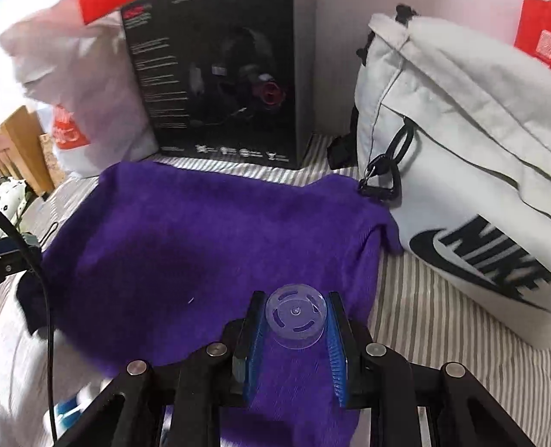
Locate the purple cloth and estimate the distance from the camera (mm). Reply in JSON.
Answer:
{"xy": [188, 249], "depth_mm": 246}

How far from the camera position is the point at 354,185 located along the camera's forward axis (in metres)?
0.225

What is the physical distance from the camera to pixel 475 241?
14.6 cm

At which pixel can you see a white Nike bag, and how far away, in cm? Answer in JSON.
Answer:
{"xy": [484, 181], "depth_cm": 13.3}

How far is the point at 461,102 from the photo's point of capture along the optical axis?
0.425 feet

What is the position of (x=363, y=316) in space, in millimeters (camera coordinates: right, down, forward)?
(59, 63, 164)

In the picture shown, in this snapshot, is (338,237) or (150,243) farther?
(150,243)

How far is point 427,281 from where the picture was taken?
0.680 ft

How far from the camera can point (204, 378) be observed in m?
0.064

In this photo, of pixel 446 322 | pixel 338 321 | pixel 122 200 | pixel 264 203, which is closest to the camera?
pixel 338 321

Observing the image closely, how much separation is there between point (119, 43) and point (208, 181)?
0.264m

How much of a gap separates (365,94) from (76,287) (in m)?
0.341

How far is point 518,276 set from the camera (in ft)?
0.409

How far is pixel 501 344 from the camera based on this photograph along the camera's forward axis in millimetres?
153

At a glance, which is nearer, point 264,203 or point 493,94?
point 493,94

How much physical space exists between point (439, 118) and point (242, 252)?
19.6 centimetres

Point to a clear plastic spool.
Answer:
[296,314]

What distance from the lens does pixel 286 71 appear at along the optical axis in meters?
0.222

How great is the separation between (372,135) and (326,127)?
182 millimetres

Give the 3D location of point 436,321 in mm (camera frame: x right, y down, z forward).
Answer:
(135, 83, 182)
